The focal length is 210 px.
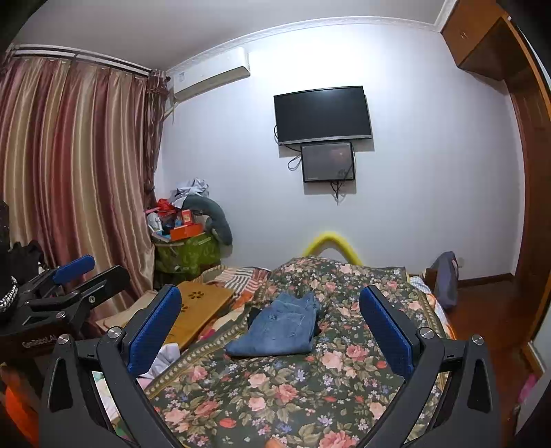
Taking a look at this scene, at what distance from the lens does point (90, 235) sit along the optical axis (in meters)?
1.181

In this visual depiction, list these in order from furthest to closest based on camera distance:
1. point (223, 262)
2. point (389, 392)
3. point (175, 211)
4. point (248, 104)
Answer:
1. point (223, 262)
2. point (175, 211)
3. point (248, 104)
4. point (389, 392)

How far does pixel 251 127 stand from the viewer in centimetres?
170.0

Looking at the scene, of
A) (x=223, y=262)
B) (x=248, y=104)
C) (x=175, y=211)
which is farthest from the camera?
(x=223, y=262)

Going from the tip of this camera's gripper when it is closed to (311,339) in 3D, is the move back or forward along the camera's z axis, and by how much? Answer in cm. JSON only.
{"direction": "forward", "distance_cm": 34.3}

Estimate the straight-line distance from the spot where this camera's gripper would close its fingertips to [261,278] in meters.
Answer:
1.111

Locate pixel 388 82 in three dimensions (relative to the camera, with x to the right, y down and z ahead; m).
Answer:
(0.963, -1.180, 1.214)

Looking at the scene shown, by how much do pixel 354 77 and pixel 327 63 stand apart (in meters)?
0.258

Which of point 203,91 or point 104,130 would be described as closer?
point 104,130

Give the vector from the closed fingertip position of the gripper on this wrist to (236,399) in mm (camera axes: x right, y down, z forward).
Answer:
(-67, 299, 185)

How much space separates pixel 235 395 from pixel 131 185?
187.2 cm

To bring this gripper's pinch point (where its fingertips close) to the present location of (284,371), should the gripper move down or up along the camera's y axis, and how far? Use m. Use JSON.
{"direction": "down", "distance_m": 0.283}

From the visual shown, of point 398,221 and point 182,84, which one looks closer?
point 398,221

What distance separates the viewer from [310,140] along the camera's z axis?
1505mm

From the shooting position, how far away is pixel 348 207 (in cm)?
158.6

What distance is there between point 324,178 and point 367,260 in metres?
0.762

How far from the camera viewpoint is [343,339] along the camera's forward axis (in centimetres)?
49.6

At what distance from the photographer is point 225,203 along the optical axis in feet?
6.353

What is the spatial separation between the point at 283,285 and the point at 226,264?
129.4 cm

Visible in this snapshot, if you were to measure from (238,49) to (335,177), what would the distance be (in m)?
1.478

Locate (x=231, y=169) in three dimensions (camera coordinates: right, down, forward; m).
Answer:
(-0.340, -0.536, 1.846)

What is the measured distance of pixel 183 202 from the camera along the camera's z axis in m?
1.784

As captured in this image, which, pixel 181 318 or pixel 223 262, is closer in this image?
pixel 181 318

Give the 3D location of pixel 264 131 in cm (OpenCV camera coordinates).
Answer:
(-4.3, -82.2, 167.3)

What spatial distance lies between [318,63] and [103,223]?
2.203 meters

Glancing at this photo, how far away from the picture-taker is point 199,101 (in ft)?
5.963

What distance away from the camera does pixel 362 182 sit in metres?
1.505
